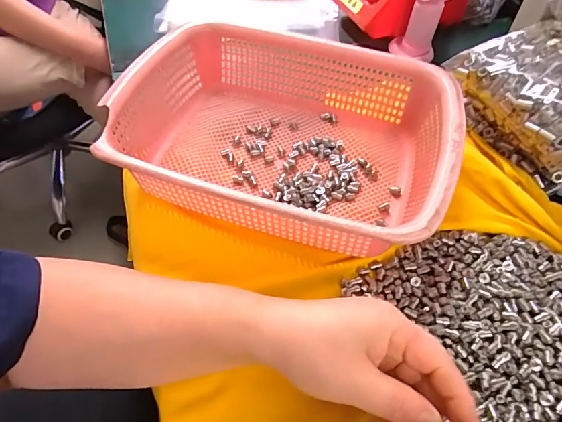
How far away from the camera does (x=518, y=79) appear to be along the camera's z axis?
36.1 centimetres

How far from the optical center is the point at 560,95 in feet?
1.105

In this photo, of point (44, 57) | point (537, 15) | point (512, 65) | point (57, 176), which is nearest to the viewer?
point (512, 65)

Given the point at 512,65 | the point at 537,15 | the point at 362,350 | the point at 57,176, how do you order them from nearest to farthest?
the point at 362,350, the point at 512,65, the point at 537,15, the point at 57,176

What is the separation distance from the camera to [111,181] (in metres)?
1.438

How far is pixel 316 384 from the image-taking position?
221mm

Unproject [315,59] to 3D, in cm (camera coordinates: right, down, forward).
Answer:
(3.6, -15.7, 42.4)

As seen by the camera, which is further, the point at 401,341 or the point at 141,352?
the point at 141,352

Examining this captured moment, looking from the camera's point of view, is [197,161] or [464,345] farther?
[197,161]

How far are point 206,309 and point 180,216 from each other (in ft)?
0.455

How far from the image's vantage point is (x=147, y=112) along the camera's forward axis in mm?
388

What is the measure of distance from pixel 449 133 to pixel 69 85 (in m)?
0.792

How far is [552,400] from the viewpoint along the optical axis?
266 millimetres

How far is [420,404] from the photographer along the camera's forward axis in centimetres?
21.2

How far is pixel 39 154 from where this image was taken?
1.333 m

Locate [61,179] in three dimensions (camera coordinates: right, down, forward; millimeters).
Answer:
(-751, -108, 1355)

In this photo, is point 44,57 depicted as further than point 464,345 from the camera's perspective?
Yes

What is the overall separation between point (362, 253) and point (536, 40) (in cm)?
26.7

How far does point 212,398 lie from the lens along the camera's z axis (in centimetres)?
27.1

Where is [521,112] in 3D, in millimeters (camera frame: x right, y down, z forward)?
(210, -86, 358)

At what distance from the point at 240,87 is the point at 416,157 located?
0.689 ft

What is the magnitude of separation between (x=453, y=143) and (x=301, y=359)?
0.691 feet

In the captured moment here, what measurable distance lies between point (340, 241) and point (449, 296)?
94 millimetres
